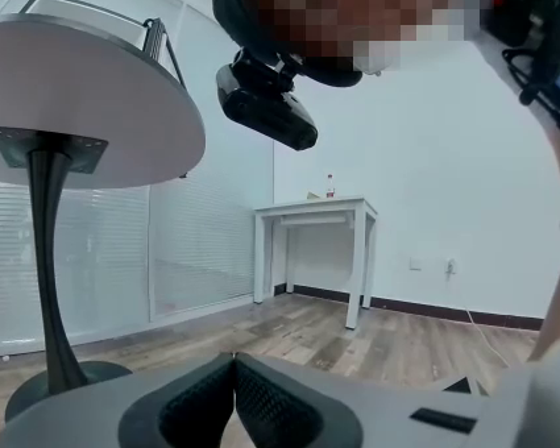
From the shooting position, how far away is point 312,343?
857mm

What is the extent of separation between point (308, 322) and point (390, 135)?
1.510 meters

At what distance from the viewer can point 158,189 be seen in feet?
2.965

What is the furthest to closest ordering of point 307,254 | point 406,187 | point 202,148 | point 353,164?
point 307,254 > point 353,164 > point 406,187 > point 202,148

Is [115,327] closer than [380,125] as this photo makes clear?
Yes

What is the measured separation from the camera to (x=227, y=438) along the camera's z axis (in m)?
0.296

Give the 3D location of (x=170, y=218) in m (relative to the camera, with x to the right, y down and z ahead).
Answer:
(-0.570, -0.044, 0.948)

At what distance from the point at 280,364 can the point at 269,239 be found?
1.586 meters

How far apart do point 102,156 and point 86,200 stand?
1.434 feet

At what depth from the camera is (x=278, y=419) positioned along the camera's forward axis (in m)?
0.058

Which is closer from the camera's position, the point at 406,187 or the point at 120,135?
the point at 120,135

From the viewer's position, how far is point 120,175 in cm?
51.8

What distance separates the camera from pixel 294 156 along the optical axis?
6.043 feet

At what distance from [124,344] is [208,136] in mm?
1285

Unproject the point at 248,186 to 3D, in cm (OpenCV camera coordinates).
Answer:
(-23.5, -29.1, 151.8)

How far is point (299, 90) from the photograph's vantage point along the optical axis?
6.303 feet

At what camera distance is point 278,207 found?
4.536 ft

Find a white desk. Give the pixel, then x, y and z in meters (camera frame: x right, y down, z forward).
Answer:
[320, 216], at (0.255, -0.047, 1.274)
